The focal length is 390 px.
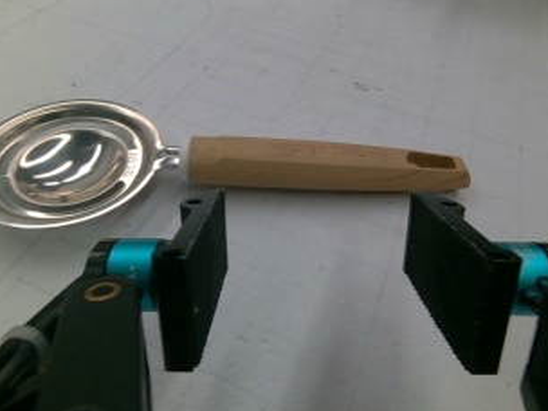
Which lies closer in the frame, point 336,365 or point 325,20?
point 336,365

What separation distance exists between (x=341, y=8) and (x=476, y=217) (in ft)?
0.633

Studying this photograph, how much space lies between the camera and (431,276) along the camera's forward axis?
0.299 ft

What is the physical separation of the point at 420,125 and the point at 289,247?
106 millimetres

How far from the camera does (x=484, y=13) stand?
29.3cm

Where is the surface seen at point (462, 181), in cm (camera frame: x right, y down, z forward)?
(8.2, -1.1, 16.8)

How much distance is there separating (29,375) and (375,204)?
138 mm

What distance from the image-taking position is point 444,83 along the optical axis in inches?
9.07

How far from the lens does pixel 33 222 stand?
138 millimetres

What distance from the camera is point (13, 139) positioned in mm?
164

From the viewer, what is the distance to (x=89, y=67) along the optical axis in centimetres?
21.9

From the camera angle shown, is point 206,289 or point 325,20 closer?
point 206,289

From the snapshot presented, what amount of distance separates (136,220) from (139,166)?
0.076 ft

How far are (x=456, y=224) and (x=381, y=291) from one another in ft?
0.219

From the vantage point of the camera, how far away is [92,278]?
7.3 centimetres

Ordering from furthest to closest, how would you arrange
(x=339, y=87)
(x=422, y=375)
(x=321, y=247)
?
(x=339, y=87), (x=321, y=247), (x=422, y=375)

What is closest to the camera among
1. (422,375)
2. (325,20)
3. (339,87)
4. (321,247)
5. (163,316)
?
(163,316)

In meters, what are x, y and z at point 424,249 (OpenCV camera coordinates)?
(0.037, 0.011, 0.094)

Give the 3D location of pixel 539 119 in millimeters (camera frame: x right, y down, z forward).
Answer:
(149, -48, 215)

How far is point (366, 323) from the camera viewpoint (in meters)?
0.136

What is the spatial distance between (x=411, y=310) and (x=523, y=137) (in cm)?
12.8

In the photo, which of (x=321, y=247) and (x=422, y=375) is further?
(x=321, y=247)

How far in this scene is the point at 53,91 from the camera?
0.205 meters
